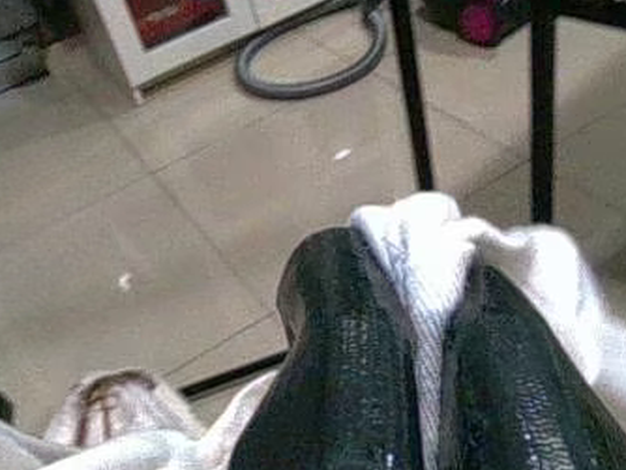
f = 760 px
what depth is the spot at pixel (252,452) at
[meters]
Depth: 0.065m.

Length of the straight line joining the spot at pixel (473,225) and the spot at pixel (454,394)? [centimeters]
Just about 3.5cm.

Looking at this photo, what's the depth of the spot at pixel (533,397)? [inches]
Somewhere near 2.5in.

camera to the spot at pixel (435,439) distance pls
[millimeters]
The depth is 72mm.

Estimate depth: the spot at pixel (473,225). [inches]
The spot at pixel (473,225) sits about 3.9in away.

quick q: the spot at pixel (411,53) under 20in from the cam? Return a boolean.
false

